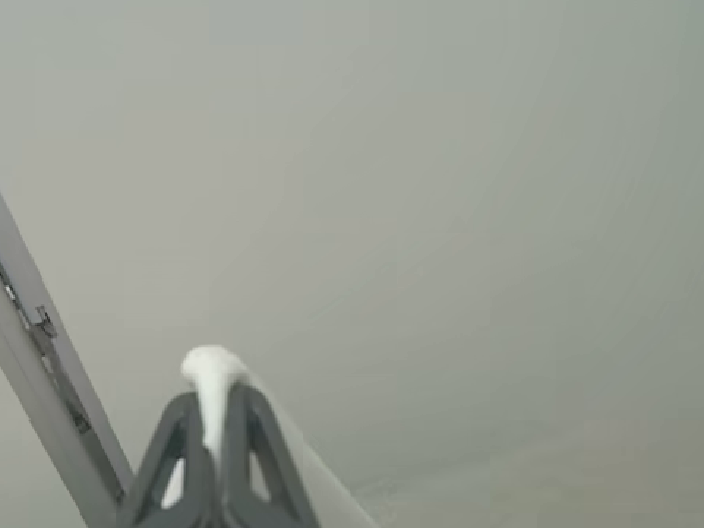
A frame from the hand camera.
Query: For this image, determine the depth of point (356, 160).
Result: 0.631 m
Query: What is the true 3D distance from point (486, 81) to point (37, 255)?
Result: 0.412 m
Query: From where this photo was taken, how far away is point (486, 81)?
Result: 0.626 m
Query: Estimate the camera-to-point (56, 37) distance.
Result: 0.560 m
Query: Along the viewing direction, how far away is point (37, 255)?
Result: 0.613 m
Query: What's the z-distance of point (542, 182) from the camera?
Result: 0.660 m
